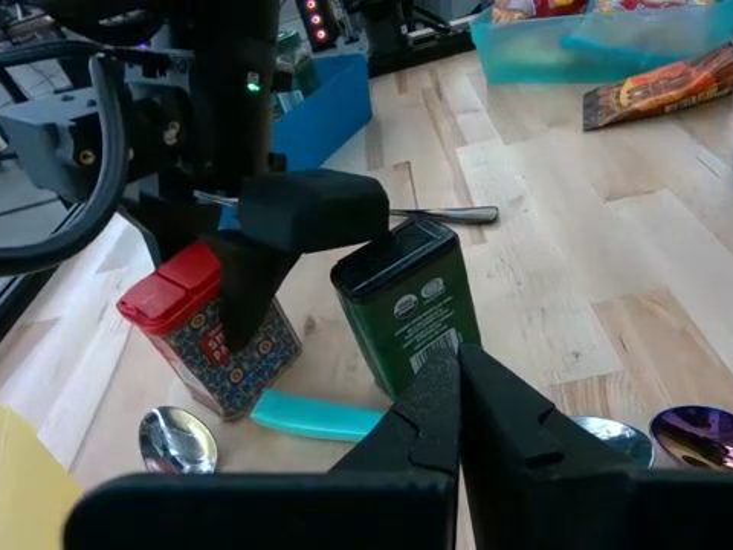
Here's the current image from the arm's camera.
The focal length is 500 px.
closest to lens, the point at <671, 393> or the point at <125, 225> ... The point at <671, 393>
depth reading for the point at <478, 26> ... 53.6 centimeters
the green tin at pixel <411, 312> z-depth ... 22.6 centimeters
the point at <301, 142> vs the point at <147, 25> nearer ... The point at <147, 25>
